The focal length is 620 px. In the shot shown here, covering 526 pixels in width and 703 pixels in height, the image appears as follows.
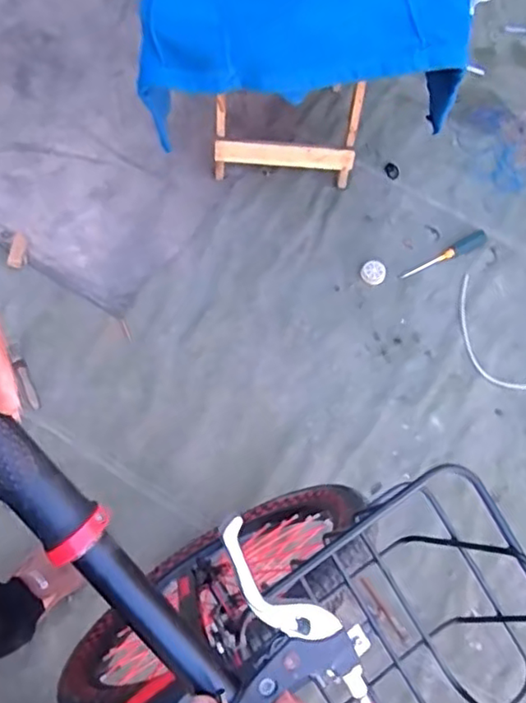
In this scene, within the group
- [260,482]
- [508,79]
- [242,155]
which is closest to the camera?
[260,482]

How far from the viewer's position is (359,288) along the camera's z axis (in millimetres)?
1306

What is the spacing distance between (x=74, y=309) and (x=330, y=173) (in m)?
0.631

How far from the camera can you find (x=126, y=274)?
4.355ft

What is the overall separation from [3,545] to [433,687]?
829mm

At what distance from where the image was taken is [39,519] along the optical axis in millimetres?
285

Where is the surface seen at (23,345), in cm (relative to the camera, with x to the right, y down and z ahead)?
(-50.1, -1.3, 127.7)

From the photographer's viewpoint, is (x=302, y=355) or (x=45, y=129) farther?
(x=45, y=129)

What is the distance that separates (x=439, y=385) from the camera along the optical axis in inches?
49.40

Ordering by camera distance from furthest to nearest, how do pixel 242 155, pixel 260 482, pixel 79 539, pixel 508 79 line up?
pixel 508 79 → pixel 242 155 → pixel 260 482 → pixel 79 539

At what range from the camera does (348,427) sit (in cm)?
123.3

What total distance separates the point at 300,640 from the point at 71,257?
3.826 ft

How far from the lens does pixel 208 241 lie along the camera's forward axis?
52.89 inches

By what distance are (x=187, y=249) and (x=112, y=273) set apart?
17.2 cm

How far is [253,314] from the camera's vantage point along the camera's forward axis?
1.286m

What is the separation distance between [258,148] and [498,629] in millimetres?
1033

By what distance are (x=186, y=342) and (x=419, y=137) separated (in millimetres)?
706

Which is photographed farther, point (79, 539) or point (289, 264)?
point (289, 264)

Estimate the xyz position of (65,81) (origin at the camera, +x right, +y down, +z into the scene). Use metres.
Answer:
(-0.470, -0.639, 1.471)

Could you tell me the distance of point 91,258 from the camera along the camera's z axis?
1338 mm

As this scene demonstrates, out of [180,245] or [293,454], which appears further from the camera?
[180,245]

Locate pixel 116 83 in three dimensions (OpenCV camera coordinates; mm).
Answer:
(-347, -632, 1464)

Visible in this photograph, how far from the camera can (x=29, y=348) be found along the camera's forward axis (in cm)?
127.4
